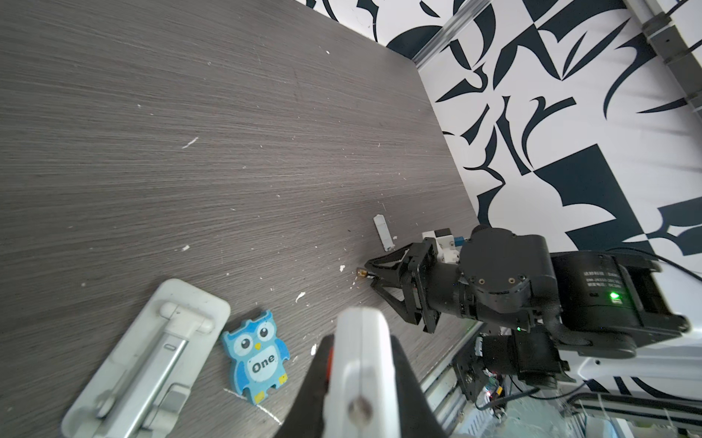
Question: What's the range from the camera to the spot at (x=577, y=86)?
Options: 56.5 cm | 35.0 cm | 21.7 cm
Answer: 56.5 cm

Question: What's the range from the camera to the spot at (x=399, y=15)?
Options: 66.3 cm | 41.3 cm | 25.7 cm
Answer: 66.3 cm

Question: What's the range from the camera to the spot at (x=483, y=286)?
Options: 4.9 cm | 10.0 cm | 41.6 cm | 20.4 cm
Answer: 20.4 cm

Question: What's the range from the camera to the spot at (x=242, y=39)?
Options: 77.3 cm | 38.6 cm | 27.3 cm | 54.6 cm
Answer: 38.6 cm

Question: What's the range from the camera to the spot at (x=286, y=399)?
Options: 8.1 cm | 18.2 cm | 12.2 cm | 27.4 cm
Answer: 27.4 cm

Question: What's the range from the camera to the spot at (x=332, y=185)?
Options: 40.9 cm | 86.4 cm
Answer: 40.9 cm

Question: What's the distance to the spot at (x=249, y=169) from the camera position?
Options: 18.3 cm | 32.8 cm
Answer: 32.8 cm

